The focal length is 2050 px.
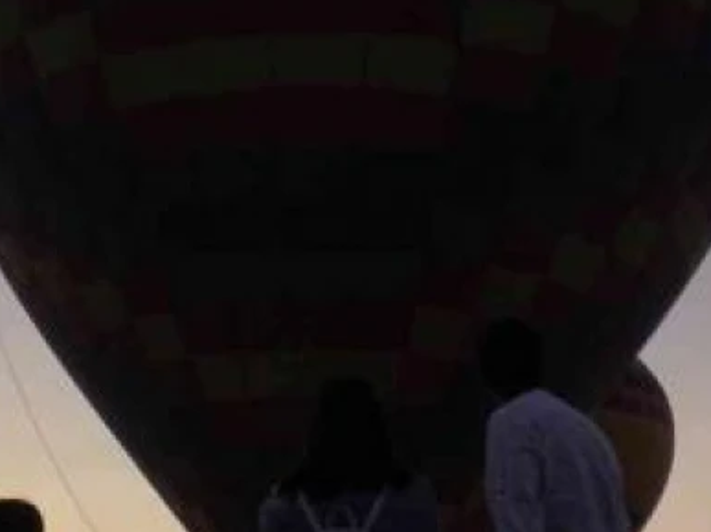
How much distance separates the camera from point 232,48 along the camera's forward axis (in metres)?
14.9

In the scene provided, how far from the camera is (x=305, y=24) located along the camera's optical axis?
14.8 m

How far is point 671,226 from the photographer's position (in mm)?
16477

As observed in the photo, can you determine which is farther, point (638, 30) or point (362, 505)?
point (638, 30)

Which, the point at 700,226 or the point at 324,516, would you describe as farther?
the point at 700,226

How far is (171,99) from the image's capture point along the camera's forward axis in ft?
49.5

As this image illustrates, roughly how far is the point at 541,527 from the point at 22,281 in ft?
37.2

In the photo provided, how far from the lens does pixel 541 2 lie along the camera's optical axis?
1514 cm

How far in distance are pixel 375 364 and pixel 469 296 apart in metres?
0.86

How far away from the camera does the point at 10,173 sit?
53.5 ft

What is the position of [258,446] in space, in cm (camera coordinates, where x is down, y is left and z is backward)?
(131, 71, -1493)

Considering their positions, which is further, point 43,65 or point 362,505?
point 43,65

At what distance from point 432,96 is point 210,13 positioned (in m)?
1.74

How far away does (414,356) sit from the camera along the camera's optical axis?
14.9 metres

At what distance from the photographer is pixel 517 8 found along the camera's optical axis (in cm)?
1505

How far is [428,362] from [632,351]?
267 centimetres

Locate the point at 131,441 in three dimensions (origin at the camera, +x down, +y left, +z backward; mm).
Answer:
(1385, 1769, -16198)

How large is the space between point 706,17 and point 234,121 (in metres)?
4.00

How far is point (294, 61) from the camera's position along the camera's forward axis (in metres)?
14.8

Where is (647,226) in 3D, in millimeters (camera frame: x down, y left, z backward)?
(-310, -2270, -16136)

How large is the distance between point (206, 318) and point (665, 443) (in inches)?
859
